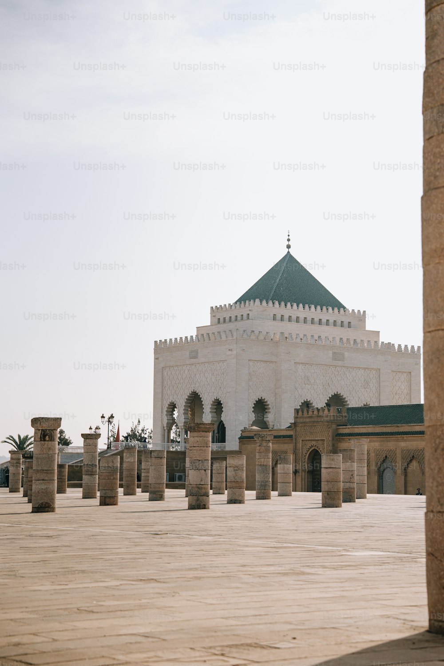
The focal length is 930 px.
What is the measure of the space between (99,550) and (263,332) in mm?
32881

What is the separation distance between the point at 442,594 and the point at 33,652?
5.14 ft

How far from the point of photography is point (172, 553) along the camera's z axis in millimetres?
6441

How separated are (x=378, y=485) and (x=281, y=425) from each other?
9118 millimetres

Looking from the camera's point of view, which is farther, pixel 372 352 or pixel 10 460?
pixel 372 352

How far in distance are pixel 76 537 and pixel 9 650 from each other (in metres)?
5.17

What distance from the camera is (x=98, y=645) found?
10.1ft

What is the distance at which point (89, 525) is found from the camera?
9875mm

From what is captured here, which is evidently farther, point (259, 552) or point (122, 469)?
point (122, 469)

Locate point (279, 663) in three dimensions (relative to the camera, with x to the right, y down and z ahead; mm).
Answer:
(175, 1004, 2844)

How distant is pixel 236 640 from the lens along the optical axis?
3.20 meters

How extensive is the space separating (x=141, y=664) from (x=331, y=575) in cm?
253

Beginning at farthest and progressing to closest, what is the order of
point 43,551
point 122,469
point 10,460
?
1. point 122,469
2. point 10,460
3. point 43,551

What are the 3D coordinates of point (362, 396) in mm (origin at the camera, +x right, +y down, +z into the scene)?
(6018, 2718, 40156)

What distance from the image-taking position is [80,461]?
117 feet

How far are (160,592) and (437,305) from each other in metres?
1.85

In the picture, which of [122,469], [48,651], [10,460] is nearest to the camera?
[48,651]

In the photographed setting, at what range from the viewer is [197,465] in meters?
14.8

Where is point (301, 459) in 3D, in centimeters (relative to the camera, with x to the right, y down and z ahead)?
(276, 441, 3250)

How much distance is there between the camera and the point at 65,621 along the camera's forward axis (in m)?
3.54

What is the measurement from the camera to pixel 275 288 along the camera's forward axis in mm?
41094

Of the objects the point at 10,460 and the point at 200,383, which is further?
the point at 200,383

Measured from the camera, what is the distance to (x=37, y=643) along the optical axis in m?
3.11
